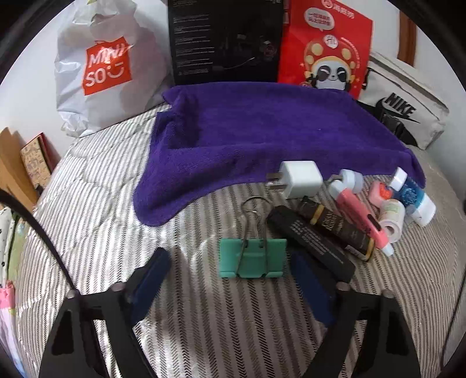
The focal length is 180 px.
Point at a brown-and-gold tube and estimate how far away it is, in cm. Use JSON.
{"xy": [337, 226], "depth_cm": 12.0}
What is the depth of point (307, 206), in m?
0.13
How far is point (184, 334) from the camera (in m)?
0.09
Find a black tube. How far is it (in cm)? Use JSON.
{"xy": [311, 242], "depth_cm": 11.3}
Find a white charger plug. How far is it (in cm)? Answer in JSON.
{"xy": [301, 179], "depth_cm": 13.2}
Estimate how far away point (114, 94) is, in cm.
20.1
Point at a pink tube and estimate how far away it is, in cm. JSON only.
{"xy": [358, 212], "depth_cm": 12.5}
